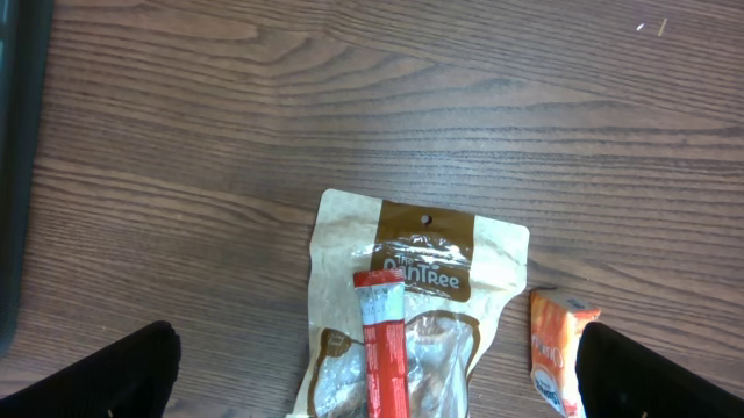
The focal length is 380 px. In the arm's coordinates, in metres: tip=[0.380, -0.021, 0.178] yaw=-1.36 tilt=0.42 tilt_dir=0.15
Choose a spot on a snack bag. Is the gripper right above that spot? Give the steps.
Snack bag: at (458, 251)
Spot straight below the gripper: (366, 250)
Error right in the image ≈ 0.065 m
Error up in the image ≈ -0.001 m
Image right, in the arm's axes = (cos(yaw), sin(yaw)) = (cos(-1.36), sin(-1.36)) = (0.209, -0.978)
Image up, in the arm's axes = (-sin(yaw), cos(yaw)) = (0.978, 0.209)
Move = error right × image right + error up × image up = 0.065 × (0.209, -0.978) + (-0.001) × (0.978, 0.209) = (0.013, -0.064) m
Target = tip + move = (0.380, -0.021) + (0.013, -0.064) = (0.393, -0.085) m
Length of the move = √(0.013² + (-0.064)²) = 0.065 m
Lined up (within 0.02 m)? 0.065 ≥ 0.02, so no
